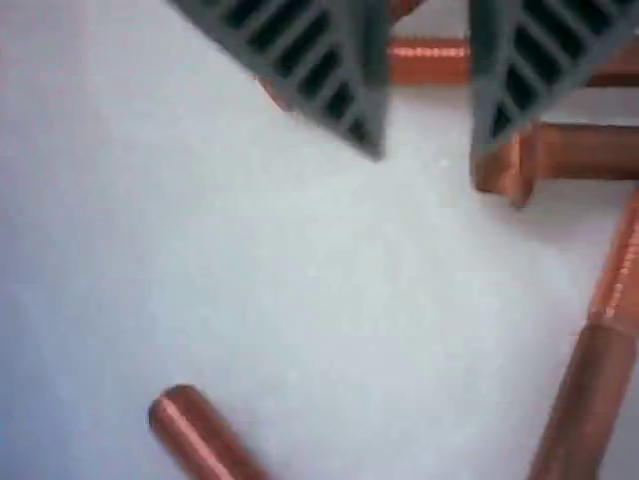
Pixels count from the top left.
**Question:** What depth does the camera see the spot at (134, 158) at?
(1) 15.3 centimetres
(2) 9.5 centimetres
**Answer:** 1

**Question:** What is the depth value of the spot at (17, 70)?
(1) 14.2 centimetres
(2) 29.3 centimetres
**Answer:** 1

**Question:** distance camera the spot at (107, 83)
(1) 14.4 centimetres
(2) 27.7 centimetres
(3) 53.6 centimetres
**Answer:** 1

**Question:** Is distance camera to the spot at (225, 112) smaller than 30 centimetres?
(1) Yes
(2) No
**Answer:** 1

